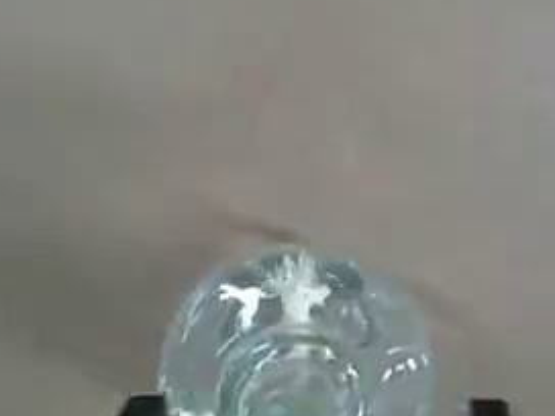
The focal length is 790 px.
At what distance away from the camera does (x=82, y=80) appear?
262mm

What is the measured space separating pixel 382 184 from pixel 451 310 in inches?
1.95

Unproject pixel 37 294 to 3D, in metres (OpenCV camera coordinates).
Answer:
(-0.078, 0.028, 0.273)

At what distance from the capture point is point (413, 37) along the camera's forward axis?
255 millimetres

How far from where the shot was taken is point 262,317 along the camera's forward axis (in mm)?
228

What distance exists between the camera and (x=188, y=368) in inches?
8.85

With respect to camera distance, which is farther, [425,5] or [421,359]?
[425,5]

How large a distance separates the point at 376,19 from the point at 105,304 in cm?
13.0

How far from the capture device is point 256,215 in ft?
0.87

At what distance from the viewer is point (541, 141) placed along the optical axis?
25.8 cm

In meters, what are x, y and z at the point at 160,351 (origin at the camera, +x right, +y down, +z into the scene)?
(-0.039, 0.048, 0.274)

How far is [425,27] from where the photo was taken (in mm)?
254

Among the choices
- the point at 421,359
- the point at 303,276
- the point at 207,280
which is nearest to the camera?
the point at 421,359

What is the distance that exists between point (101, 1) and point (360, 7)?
0.08m

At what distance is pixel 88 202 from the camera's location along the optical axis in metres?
0.27

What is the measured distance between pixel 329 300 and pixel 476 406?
100 mm

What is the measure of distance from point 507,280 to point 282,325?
8.7 cm

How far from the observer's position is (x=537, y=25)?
252mm

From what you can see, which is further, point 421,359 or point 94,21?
point 94,21

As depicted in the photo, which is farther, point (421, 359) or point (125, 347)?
point (125, 347)

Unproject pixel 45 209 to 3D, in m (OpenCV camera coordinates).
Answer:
(-0.075, 0.000, 0.268)

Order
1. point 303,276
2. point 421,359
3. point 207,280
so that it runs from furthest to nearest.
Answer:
point 207,280, point 303,276, point 421,359

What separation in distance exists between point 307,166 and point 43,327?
10.3 cm
